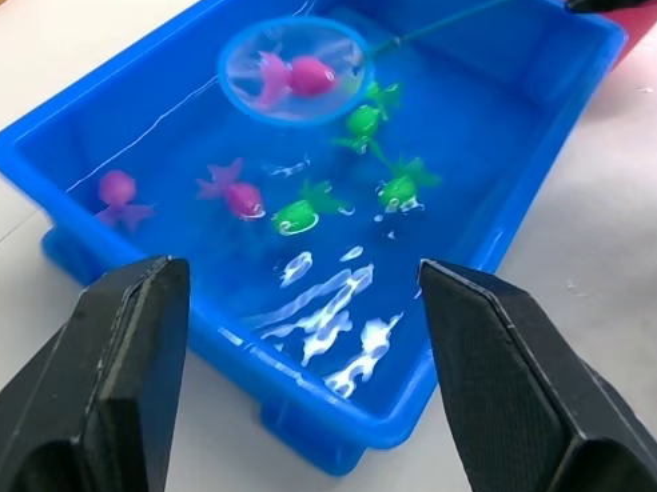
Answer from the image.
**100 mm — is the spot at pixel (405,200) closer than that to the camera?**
no

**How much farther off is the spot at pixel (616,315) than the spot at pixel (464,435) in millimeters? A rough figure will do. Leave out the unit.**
232

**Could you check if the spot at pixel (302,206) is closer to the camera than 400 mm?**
yes

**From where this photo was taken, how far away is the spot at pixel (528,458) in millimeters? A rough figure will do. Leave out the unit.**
64

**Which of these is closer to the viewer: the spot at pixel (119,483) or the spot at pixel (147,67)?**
spot at pixel (119,483)

